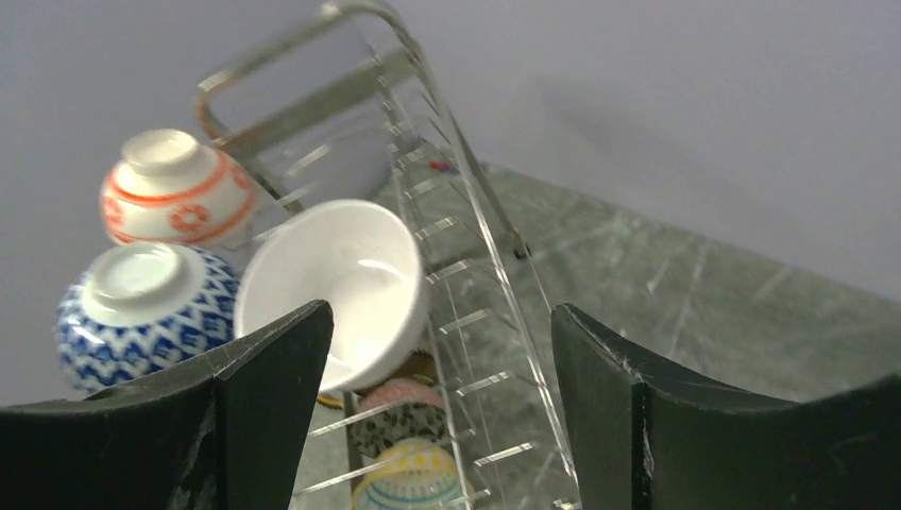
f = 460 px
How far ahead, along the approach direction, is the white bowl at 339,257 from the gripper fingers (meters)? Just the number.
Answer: 0.10
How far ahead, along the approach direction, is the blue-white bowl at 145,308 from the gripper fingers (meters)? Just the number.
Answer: 0.06
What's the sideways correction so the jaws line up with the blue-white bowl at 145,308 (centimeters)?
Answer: 18 to the left
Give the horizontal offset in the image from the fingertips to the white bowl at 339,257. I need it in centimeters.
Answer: 7 to the left
